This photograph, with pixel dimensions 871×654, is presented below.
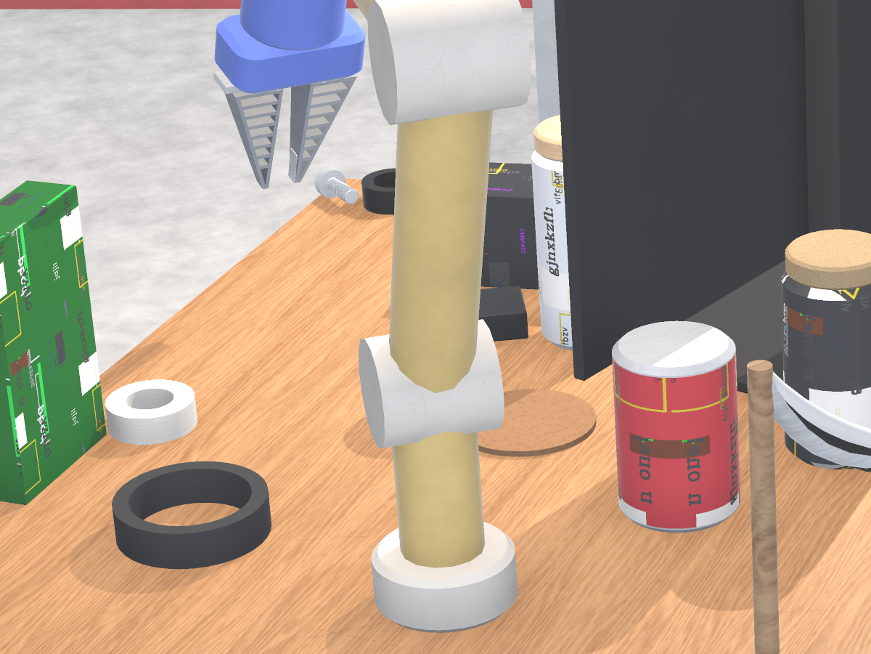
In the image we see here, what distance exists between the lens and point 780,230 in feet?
6.714

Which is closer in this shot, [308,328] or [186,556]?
[186,556]

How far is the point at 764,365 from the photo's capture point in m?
1.518

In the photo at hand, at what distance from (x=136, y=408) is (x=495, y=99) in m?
0.577

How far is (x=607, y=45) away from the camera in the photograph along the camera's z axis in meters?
1.852

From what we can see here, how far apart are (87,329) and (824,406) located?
476 millimetres

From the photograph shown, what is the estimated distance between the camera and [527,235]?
7.249 ft

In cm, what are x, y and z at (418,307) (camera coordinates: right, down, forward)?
(-0.9, -1.1, 168.6)

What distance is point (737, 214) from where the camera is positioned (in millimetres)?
2002

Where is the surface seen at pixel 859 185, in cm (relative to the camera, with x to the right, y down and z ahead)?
(28.0, -9.3, 206.0)

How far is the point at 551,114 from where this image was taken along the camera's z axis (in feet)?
13.936

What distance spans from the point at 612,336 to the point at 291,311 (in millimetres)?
365

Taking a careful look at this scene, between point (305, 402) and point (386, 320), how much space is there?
0.448 feet

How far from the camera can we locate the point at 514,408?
6.698 feet

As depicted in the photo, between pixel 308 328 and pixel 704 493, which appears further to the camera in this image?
pixel 308 328

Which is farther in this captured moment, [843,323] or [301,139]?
[301,139]

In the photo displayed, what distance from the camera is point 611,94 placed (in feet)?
6.122
